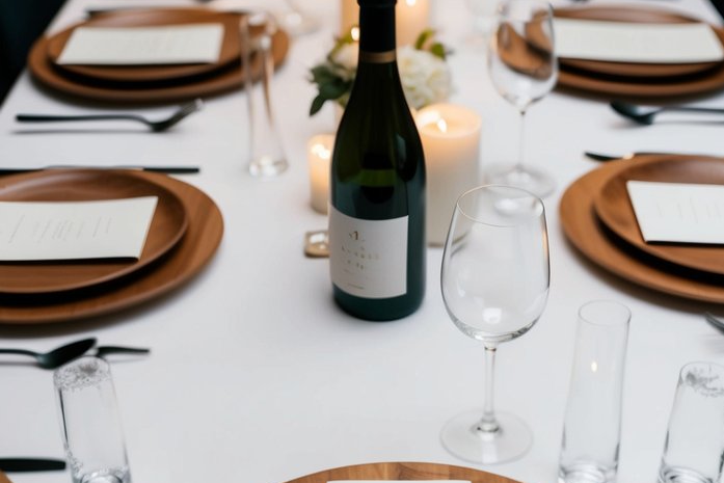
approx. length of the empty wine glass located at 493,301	0.2 metres
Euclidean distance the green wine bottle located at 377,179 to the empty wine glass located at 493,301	0.2 metres
